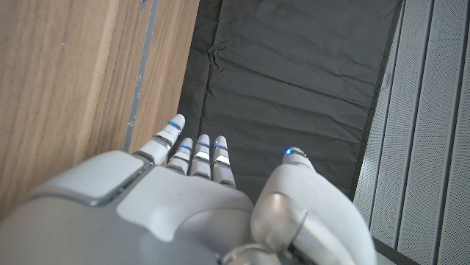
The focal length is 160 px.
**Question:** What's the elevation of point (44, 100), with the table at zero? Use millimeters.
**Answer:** 0 mm

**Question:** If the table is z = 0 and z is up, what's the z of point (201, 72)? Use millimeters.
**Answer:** 34 mm

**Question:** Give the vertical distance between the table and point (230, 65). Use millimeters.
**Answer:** 133 mm

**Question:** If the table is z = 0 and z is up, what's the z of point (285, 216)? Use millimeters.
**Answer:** 143 mm

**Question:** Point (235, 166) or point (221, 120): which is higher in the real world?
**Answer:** Point (235, 166)

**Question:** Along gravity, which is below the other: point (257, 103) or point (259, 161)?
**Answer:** Point (257, 103)

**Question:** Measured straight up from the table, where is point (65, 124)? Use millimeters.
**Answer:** 0 mm

